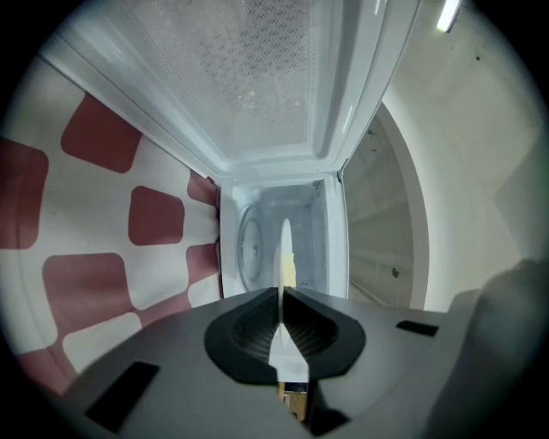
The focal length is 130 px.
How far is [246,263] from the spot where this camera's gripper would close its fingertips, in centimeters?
19.5

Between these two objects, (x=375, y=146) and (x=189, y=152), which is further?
(x=375, y=146)

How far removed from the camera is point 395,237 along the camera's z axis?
239.6cm

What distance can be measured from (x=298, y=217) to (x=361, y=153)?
14.179ft

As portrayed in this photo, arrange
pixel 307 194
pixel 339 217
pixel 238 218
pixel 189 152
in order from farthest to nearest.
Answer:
pixel 307 194, pixel 238 218, pixel 339 217, pixel 189 152

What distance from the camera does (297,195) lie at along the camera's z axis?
0.396m

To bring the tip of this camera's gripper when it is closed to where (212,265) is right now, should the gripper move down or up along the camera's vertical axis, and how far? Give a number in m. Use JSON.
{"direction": "down", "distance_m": 0.032}

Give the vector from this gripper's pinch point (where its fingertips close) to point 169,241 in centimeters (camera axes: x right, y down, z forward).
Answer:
(-15.3, -2.8, 3.7)

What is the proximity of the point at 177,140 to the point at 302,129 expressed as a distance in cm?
15.0

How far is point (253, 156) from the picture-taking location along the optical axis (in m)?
0.180

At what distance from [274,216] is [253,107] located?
1.336ft

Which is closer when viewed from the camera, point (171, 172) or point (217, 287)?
point (171, 172)

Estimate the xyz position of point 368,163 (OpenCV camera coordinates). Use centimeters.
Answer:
(268.5, -173.0, 310.8)

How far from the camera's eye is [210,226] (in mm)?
241

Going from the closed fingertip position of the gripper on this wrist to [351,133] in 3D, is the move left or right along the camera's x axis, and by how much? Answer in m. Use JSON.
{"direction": "right", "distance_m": 0.079}

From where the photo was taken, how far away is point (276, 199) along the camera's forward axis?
43.0 cm

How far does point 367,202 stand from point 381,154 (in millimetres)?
1547

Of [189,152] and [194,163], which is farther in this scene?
[194,163]

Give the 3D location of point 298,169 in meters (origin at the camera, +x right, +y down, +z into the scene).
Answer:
(0.038, -0.089, 0.204)

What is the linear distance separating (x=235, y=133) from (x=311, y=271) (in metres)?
0.461

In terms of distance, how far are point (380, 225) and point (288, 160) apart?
4017mm

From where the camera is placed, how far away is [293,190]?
352 mm

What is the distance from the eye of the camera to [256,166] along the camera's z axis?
0.198 meters

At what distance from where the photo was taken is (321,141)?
0.146 meters

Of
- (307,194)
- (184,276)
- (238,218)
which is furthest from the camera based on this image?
(307,194)

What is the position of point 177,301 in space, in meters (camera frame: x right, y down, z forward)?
(-0.141, 0.112, 0.141)

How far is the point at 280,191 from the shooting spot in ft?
1.196
